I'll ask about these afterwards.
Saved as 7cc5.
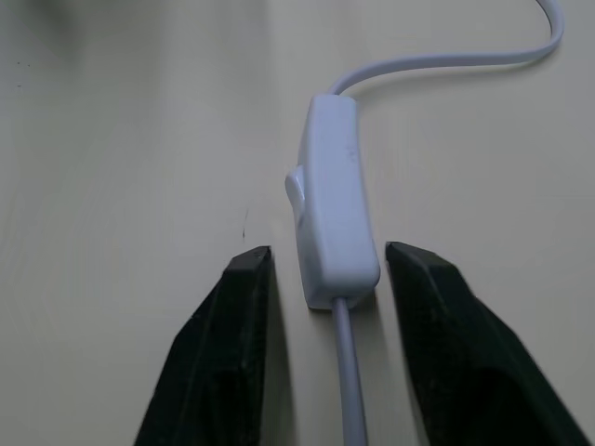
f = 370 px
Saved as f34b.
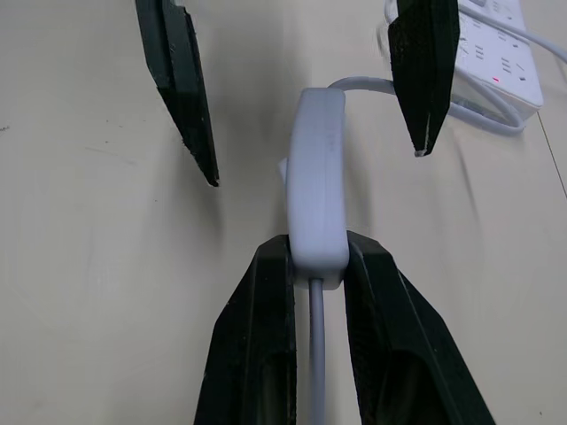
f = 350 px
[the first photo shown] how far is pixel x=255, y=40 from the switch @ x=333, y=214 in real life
108 millimetres
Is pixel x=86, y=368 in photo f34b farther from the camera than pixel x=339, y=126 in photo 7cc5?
Yes
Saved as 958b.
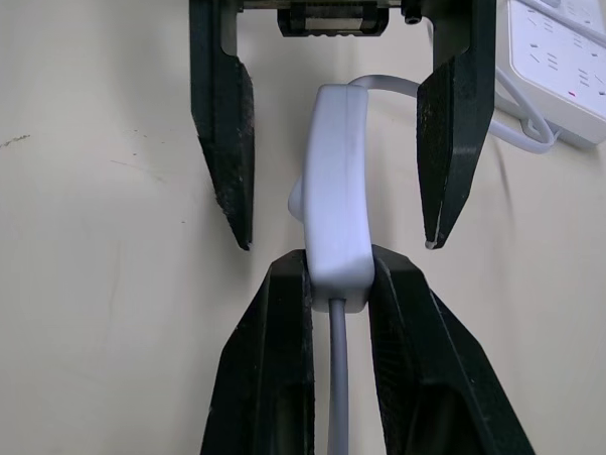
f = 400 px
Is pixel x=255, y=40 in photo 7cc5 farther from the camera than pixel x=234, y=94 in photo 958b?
Yes
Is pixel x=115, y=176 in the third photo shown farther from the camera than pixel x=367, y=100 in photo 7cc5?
Yes
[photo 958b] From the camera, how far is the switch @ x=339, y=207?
85 millimetres
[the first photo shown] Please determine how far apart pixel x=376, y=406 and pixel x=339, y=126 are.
73 millimetres
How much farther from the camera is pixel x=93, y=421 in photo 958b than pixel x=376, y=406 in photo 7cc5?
33 millimetres
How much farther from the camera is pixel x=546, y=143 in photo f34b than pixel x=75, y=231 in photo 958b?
137 millimetres
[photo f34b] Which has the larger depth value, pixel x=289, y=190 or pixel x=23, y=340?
Pixel x=23, y=340
